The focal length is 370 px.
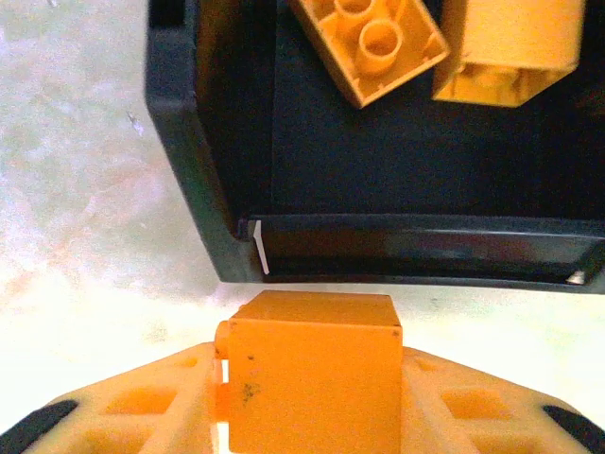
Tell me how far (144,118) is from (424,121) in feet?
0.360

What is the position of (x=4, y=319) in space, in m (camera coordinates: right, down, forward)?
(-0.123, 0.038, 0.152)

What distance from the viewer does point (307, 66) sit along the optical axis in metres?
0.141

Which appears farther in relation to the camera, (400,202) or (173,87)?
(400,202)

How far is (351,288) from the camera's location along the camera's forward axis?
14.2cm

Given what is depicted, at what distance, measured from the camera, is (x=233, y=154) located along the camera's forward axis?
0.093 metres

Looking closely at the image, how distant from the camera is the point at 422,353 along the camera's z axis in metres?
0.085

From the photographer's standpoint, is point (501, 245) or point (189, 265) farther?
point (189, 265)

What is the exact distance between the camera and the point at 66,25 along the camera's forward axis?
0.151 meters

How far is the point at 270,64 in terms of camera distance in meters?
0.134

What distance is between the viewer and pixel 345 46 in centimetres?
12.2

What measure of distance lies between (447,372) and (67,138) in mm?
161

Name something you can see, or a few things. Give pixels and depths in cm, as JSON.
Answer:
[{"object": "black bin", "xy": [203, 142], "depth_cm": 7.5}, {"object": "orange brick", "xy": [312, 378], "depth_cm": 7.9}]

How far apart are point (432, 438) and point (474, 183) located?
0.100 metres

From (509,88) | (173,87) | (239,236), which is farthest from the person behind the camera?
(509,88)

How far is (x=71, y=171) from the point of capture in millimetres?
150

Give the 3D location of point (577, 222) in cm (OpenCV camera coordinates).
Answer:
(7.0, -0.1, 9.4)

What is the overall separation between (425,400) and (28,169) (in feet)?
0.554
